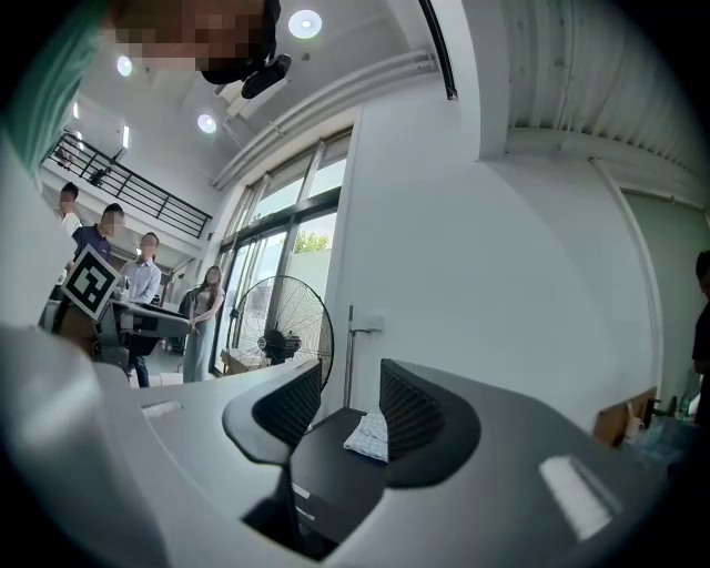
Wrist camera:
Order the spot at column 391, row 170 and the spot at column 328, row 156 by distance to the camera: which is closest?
spot at column 391, row 170
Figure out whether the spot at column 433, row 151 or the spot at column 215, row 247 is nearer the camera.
spot at column 433, row 151
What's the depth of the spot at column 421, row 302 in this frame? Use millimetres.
840
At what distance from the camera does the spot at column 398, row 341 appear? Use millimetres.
836
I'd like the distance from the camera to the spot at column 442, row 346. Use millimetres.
730
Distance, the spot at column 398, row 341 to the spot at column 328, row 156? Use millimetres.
2750
